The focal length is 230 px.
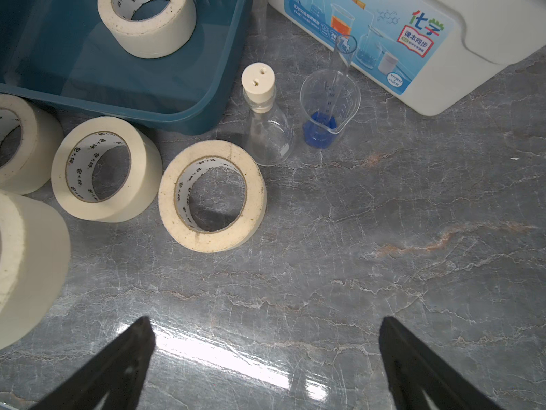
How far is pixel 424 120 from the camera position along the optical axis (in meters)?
0.289

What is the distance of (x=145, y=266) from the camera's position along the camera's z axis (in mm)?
276

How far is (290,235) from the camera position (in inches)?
10.79

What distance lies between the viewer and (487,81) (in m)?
0.294

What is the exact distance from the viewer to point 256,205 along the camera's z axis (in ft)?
0.805

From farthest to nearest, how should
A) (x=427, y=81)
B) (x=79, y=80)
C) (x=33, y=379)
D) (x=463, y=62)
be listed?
(x=79, y=80), (x=33, y=379), (x=427, y=81), (x=463, y=62)

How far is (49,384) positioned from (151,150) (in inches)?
10.83

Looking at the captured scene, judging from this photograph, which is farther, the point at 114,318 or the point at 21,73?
the point at 21,73

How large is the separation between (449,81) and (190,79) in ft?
0.976

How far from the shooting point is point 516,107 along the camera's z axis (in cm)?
28.8

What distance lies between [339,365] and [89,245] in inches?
12.72

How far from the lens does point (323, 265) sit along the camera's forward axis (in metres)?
0.268

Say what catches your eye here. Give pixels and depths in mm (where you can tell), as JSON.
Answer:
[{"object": "flask", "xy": [268, 142]}, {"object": "white tub", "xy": [499, 35], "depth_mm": 170}, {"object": "single roll", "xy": [151, 38], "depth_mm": 282}]

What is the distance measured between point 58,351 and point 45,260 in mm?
171

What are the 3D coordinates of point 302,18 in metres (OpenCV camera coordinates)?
(0.037, -0.221, 0.289)

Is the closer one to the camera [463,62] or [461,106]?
[463,62]

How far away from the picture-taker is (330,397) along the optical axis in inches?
9.74

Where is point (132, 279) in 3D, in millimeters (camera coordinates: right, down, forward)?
(-170, 84, 274)
